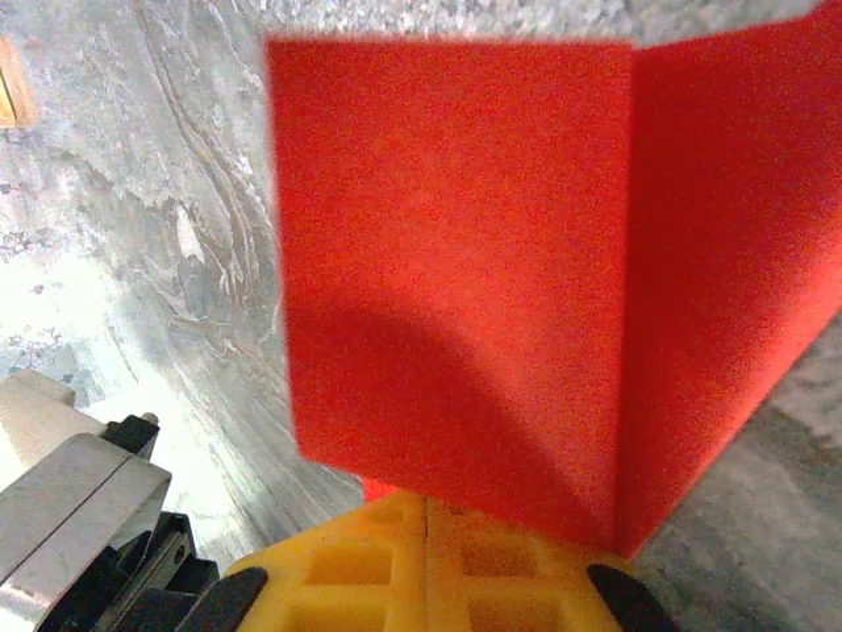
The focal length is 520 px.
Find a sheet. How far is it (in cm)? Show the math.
Location: (526, 263)
Opposite edges: (555, 43), (587, 544)
Apparent span = sqrt((587 - 555)^2 + (544 - 43)^2) = 502 px
Physical span: about 5.8 cm
Distance from the camera = focal length * physical span / apparent span = 520 * 5.8 / 502 = 6.0 cm
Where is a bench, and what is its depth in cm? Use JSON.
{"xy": [146, 237], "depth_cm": 20.2}
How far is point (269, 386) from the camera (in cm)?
14.4
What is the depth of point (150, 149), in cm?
16.8
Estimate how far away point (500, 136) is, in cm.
5.4
